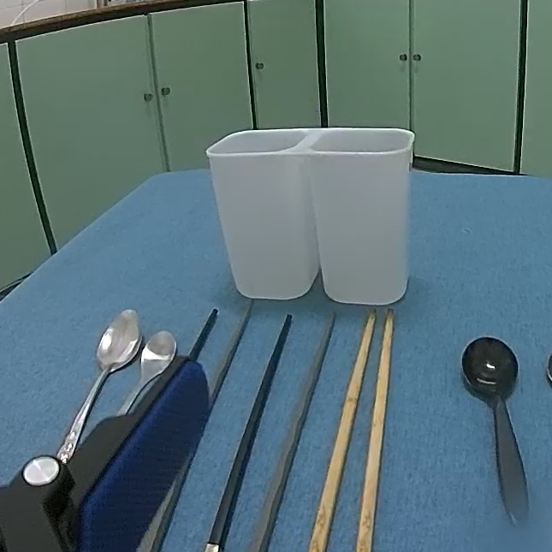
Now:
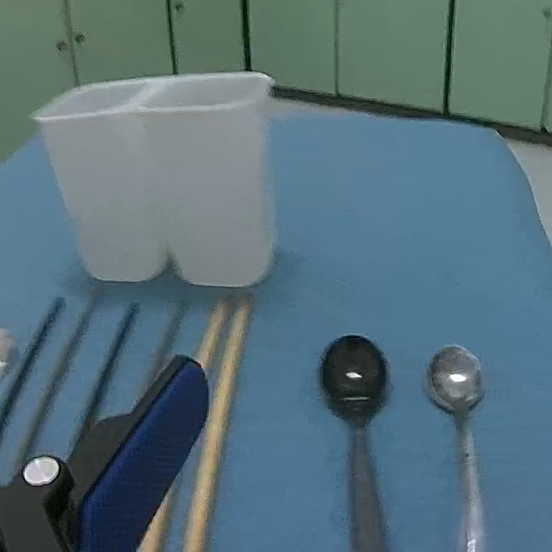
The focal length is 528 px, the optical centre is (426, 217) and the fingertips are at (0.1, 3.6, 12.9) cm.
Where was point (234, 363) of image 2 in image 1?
[388, 360]
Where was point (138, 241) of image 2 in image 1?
[291, 265]
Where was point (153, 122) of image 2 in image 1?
[315, 164]
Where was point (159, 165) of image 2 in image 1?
[316, 201]
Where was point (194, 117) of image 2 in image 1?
[353, 161]
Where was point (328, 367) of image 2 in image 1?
[468, 361]
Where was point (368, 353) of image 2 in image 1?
[500, 350]
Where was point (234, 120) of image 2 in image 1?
[386, 165]
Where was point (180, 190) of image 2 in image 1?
[338, 221]
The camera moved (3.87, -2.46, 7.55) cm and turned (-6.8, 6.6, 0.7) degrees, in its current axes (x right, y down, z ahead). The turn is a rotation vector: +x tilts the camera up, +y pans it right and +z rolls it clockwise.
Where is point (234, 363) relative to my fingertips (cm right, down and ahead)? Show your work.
In image 1: (388, 360)
Lens distortion: too large to triangulate
Estimated depth: about 26.0 cm
Right of the camera: about -10.2 cm
Down from the camera: about 7.7 cm
Offset = (right, down, depth) - fingertips = (-10.2, 7.7, 26.0) - (0.1, 3.6, 12.9) = (-10.3, 4.1, 13.1) cm
Between the fingers? no
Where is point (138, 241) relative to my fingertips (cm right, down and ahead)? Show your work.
In image 1: (291, 265)
Lens distortion: too large to triangulate
Estimated depth: about 30.2 cm
Right of the camera: about -18.5 cm
Down from the camera: about 1.5 cm
Offset = (right, down, depth) - fingertips = (-18.5, 1.5, 30.2) - (0.1, 3.6, 12.9) = (-18.6, -2.1, 17.3) cm
Between the fingers? no
